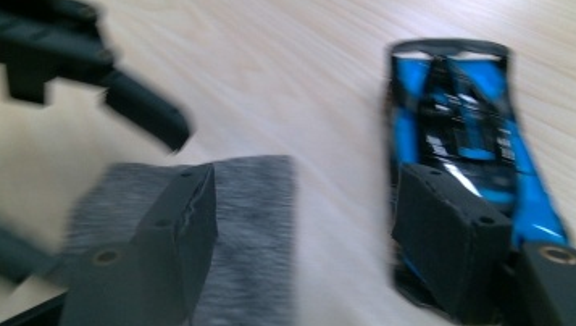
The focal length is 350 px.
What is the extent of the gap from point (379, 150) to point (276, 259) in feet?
0.284

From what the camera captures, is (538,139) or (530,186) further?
(538,139)

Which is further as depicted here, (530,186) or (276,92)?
(276,92)

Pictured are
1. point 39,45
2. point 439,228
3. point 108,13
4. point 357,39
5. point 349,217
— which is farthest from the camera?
point 108,13

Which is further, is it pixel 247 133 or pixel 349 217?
pixel 247 133

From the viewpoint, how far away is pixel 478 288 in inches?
2.76

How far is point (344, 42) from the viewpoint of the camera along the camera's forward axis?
0.266 m

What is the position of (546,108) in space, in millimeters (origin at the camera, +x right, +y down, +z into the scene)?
(157, -33, 218)

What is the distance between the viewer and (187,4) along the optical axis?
0.311m

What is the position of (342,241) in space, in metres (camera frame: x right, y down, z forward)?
(0.026, 0.038, 0.171)

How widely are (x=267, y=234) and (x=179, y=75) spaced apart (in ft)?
0.473

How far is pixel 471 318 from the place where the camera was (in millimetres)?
71

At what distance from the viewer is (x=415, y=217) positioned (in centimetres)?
8.6

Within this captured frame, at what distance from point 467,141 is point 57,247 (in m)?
0.210

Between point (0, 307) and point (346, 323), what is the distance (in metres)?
0.160

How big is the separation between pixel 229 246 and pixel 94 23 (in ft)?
0.384

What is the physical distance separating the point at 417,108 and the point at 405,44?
0.161ft

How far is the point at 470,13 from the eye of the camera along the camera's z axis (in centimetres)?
28.1

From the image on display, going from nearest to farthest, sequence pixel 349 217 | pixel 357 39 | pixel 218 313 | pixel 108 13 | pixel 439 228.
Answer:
pixel 439 228 → pixel 218 313 → pixel 349 217 → pixel 357 39 → pixel 108 13

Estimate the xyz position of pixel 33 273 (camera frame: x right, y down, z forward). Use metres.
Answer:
(-0.075, 0.033, 0.099)

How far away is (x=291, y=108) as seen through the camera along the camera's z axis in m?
0.227

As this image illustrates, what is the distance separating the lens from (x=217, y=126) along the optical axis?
0.221m

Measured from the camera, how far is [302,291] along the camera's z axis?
15.7 centimetres
